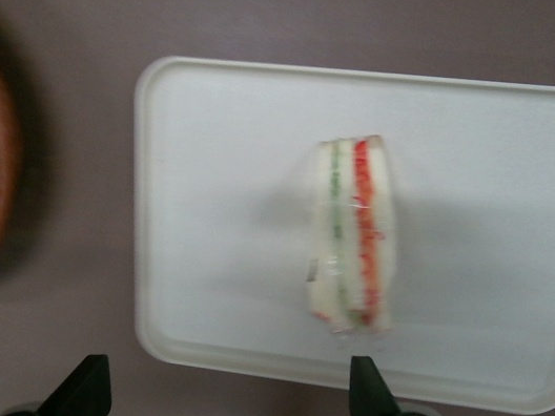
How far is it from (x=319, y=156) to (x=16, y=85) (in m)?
0.26

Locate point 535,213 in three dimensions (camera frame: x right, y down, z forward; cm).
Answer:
(19.7, 0.5, 31.7)

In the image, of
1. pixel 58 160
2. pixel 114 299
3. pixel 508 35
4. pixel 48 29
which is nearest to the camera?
pixel 508 35

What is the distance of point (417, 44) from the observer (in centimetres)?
30.0

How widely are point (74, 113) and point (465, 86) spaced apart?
306 millimetres

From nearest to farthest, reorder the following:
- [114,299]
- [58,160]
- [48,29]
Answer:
1. [48,29]
2. [58,160]
3. [114,299]

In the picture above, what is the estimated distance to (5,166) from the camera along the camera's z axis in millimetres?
291

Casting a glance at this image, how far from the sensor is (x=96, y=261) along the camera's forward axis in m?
0.36

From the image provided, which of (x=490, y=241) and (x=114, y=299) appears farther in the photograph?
(x=114, y=299)

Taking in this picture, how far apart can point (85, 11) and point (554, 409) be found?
50.8cm

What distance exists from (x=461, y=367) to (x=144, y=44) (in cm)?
37.5

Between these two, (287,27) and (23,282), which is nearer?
(287,27)

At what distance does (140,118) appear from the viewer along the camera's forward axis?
33.0cm

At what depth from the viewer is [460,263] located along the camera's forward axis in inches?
13.05

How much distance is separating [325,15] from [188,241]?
20.7 cm

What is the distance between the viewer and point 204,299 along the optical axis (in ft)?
1.19

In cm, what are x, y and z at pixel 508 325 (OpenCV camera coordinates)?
(19.2, 9.8, 33.9)

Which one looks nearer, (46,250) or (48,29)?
(48,29)

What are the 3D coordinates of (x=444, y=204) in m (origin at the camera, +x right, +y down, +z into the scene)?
(0.130, -0.003, 0.323)

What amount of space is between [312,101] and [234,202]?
101 mm

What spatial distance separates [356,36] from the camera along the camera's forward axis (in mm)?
303

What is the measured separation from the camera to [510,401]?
352mm

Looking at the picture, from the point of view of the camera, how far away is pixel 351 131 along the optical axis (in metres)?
0.32
